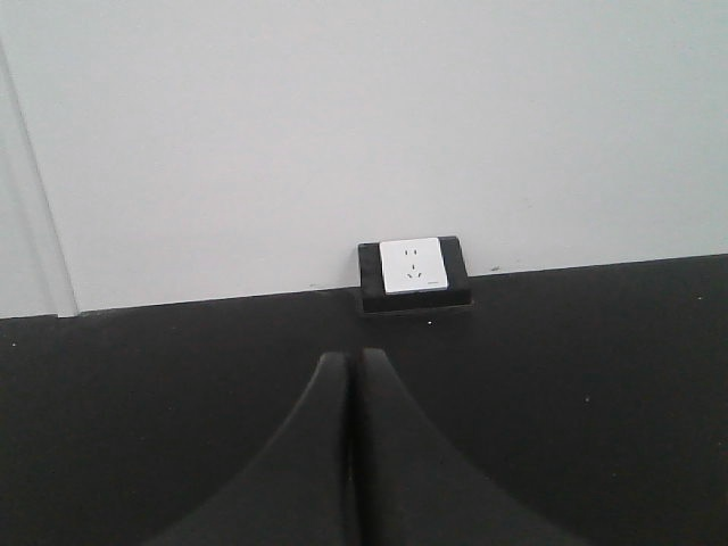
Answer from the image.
Of the spot at pixel 559,510 and the spot at pixel 609,83, which has the smaller depth?
That's the spot at pixel 559,510.
distance from camera to the spot at pixel 121,116, in centimetres?
The camera is 72.6cm from the spot at pixel 121,116.
For this image, determine the depth of the spot at pixel 352,314. (in centimetres)
75.9cm, roughly.
Can you estimate how far the spot at pixel 121,116 is from the spot at pixel 352,314, in centimetres?
That's roughly 39.6cm.
Estimate how far the spot at pixel 540,23 lies from the spot at pixel 559,510 in the physical scene. (in centimetres)
It's about 56.6cm.
Is the camera closer to the spot at pixel 695,174 than to the spot at pixel 621,472?
No.
Checking: how far is the spot at pixel 540,23 from my camera right now, in centimetres?
About 71.2cm.
How far is the spot at pixel 695,174 away from the spot at pixel 609,83, in centimetres?
Around 19.2cm.
